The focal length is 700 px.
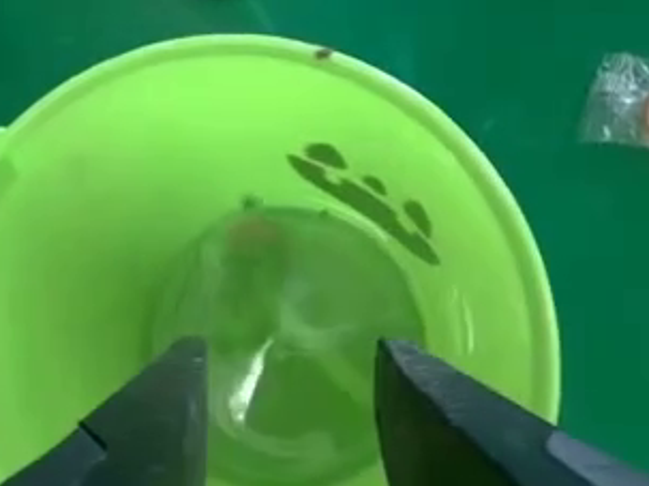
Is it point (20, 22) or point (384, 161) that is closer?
point (384, 161)

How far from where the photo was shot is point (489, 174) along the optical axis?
0.507ft

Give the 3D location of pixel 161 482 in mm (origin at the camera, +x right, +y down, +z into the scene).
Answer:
(-16, 24, 68)

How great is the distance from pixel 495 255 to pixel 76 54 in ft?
0.687

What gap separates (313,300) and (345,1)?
0.120 metres

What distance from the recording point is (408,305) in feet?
0.849

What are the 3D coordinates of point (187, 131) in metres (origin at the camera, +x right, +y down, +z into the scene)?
(-0.040, -0.032, 0.200)

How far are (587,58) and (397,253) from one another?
10.3cm

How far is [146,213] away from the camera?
23.4 cm

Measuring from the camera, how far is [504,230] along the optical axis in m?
0.153

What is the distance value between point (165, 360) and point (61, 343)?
5.23 inches

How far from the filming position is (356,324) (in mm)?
259

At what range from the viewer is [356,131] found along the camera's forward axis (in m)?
0.182

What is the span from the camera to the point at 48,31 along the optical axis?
0.291m

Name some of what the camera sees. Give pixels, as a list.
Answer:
- pale clear-wrapped sweet (290,341)

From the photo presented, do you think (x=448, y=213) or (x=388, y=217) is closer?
(x=448, y=213)

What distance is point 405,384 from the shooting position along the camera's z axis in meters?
0.091

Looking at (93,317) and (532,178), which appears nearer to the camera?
(93,317)
